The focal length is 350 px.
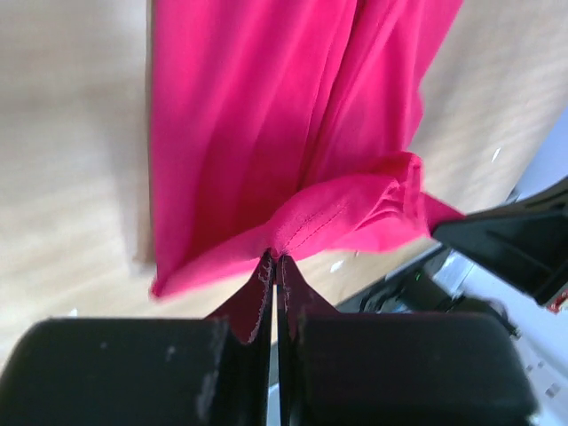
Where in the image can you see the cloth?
(293, 160)

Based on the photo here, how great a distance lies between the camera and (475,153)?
0.42 metres

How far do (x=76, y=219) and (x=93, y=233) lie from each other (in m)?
0.01

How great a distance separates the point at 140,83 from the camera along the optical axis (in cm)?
15.2

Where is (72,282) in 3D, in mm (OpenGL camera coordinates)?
(-119, -38, -194)

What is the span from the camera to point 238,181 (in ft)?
0.70

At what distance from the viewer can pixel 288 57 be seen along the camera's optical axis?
0.18 metres

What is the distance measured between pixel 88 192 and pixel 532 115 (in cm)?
52.4

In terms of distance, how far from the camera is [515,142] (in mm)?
477

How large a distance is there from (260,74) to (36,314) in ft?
0.59

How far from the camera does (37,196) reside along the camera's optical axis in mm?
155

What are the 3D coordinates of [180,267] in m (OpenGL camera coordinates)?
(-0.066, -0.033, -0.221)

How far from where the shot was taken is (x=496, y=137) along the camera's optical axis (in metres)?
0.43

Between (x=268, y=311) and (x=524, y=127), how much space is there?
521 millimetres

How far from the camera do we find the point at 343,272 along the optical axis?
1.325 feet

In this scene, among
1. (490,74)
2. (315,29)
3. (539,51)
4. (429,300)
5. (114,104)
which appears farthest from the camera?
(429,300)

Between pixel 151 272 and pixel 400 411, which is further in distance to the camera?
pixel 151 272

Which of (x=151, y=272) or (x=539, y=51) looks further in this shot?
(x=539, y=51)
